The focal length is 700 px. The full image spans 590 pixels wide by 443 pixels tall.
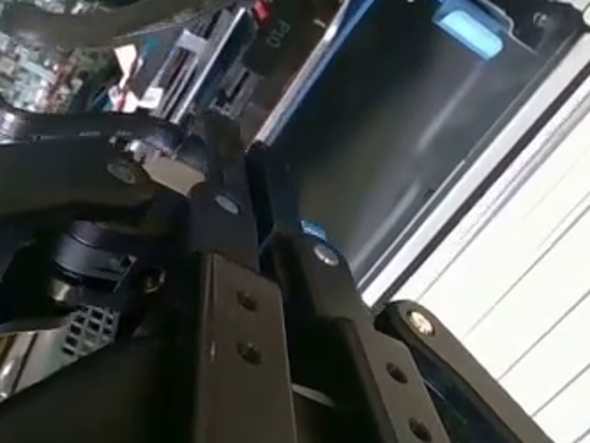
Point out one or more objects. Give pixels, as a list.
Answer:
- dark cable connector [221,143]

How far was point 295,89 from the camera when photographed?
0.614 feet

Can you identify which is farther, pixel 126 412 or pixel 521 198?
pixel 521 198

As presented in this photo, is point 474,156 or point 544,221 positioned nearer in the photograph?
point 474,156

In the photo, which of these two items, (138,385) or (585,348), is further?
(585,348)

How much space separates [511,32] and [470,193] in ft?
0.13

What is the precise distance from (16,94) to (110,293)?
238mm

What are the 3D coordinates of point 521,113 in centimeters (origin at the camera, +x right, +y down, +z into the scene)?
(5.4, -2.6, 17.5)

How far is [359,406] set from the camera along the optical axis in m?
0.09

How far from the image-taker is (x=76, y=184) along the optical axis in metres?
0.10

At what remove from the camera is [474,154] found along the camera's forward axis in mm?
186

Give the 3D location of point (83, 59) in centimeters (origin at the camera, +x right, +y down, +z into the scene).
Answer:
(-9.5, -7.4, 30.6)

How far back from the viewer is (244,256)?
112 millimetres

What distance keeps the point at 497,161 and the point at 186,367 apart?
0.12 meters

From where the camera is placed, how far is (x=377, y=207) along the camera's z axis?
222 mm

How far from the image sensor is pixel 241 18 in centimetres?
17.8

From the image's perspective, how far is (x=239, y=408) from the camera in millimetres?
77

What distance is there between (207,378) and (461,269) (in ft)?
1.12
